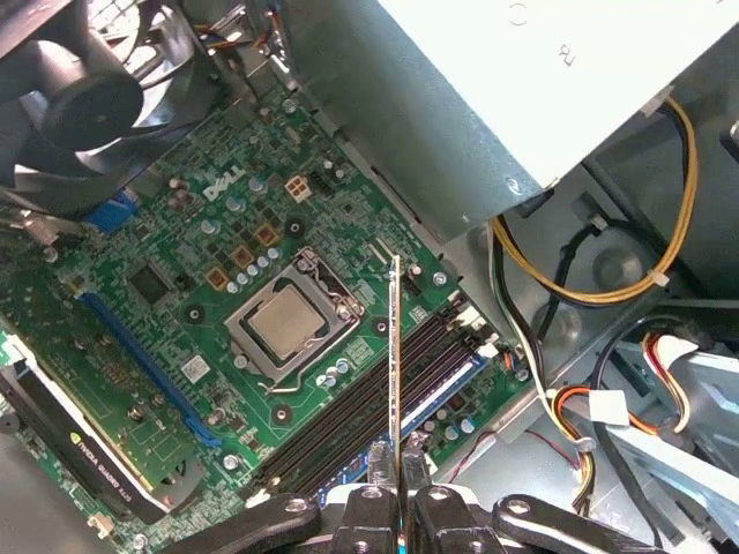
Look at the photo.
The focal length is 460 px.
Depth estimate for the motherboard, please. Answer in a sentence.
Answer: The motherboard is at a depth of 258 millimeters.
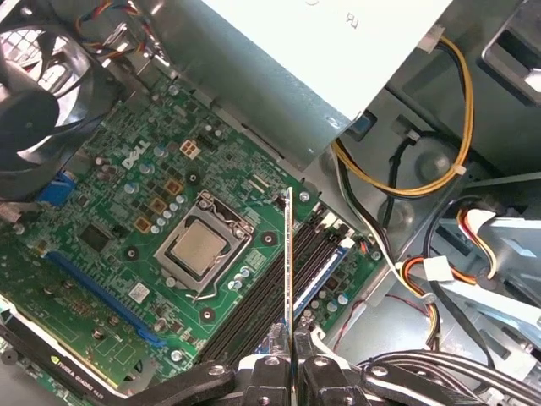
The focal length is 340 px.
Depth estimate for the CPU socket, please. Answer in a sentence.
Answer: The CPU socket is at a depth of 254 millimeters.
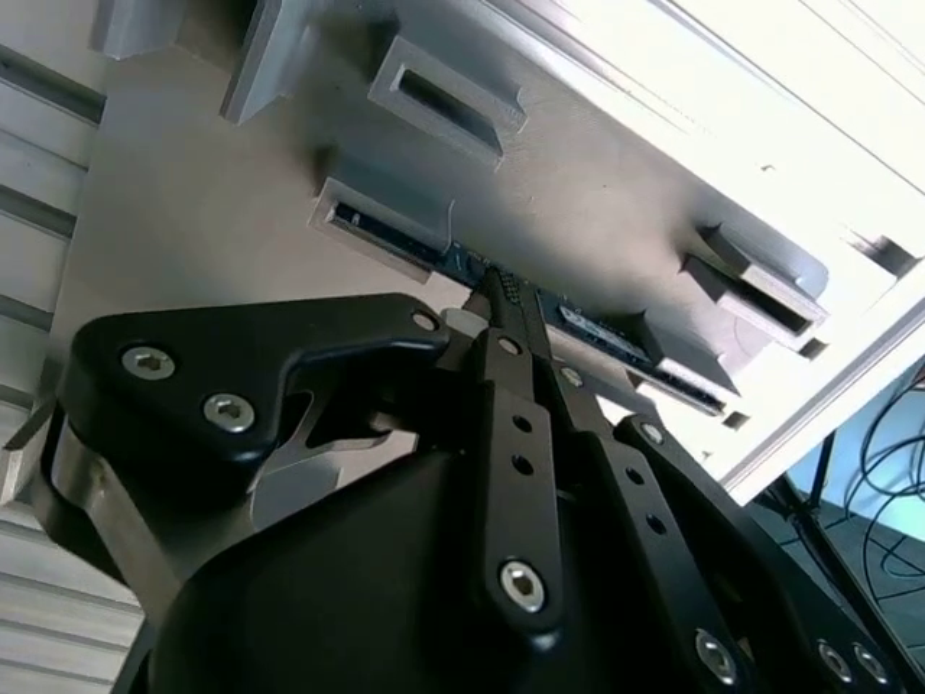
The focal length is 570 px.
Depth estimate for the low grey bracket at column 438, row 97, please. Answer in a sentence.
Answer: The low grey bracket at column 438, row 97 is at a depth of 134 millimeters.
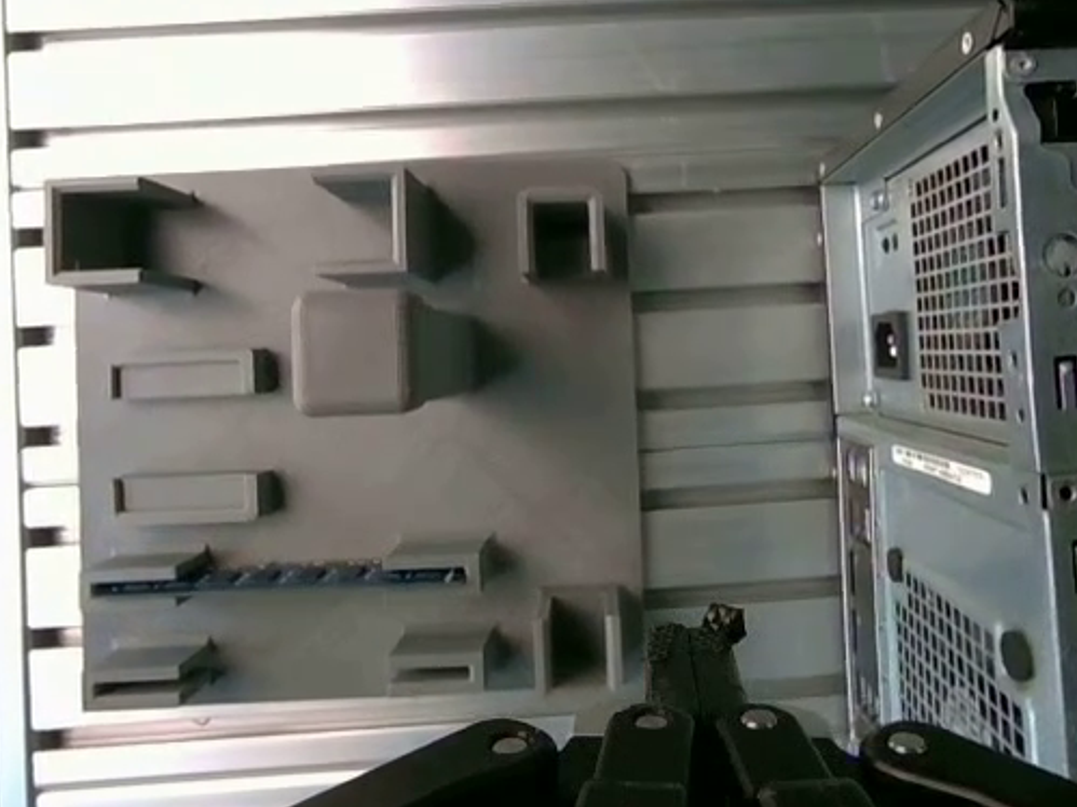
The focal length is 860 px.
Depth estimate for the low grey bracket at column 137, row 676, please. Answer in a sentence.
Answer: The low grey bracket at column 137, row 676 is at a depth of 304 millimeters.
